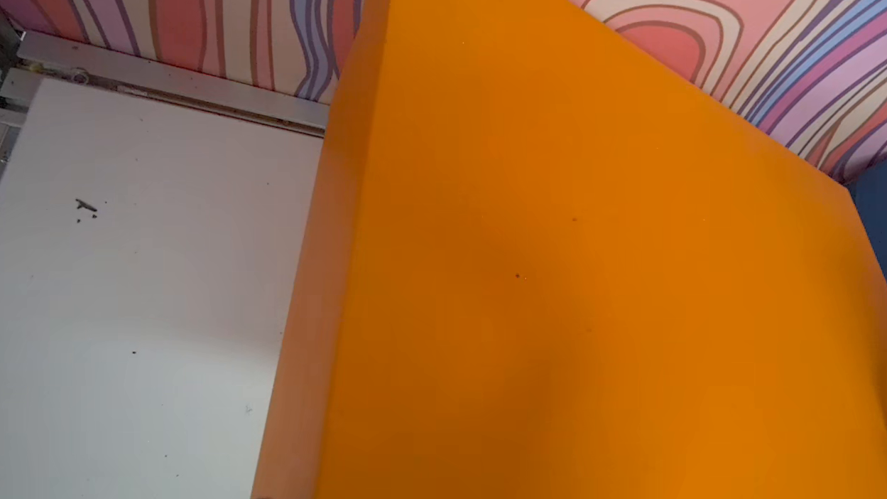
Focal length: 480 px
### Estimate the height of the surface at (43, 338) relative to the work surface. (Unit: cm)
0cm

